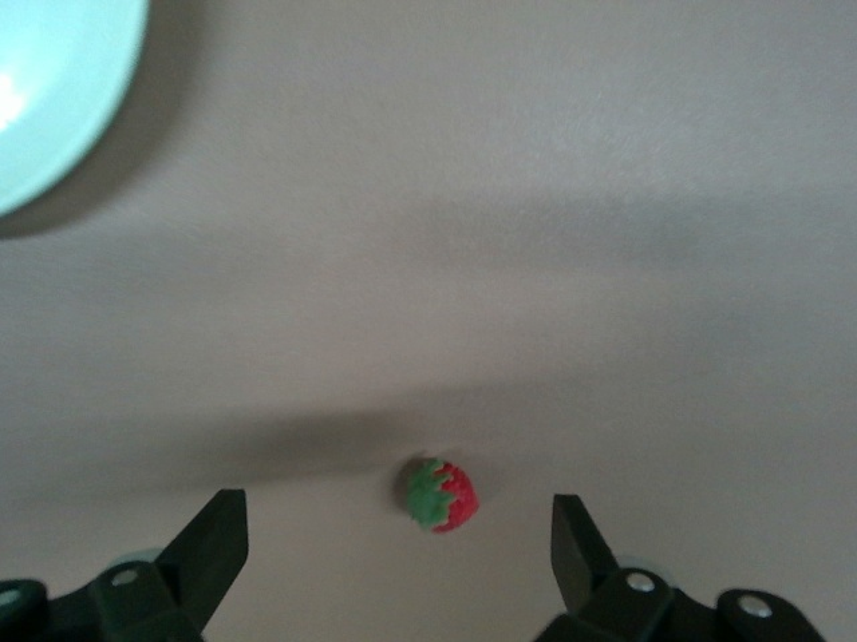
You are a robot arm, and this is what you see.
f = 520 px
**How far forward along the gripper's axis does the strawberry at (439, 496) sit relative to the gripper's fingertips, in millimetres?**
about 67 millimetres

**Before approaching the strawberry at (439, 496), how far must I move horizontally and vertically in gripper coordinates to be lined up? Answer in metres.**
0.013 metres right / 0.020 metres down

